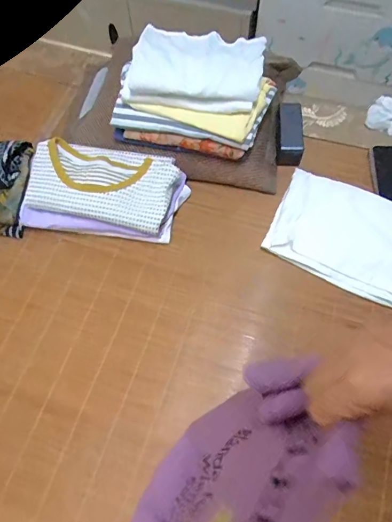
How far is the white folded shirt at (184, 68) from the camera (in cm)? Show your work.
Edges: (130, 61), (262, 75)
True size ≈ 24.1 cm
Apparent size = √((262 − 130)² + (75 − 61)²) = 133 px
Focal length ≈ 390 px
Depth = focal length × true size / apparent size = 390 × 24.1 / 133 = 70.7 cm
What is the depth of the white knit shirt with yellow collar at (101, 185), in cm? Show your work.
Edges: (30, 169), (171, 199)
True size ≈ 27.1 cm
Apparent size = √((171 − 30)² + (199 − 169)²) = 144 px
Depth = focal length × true size / apparent size = 390 × 27.1 / 144 = 73.4 cm
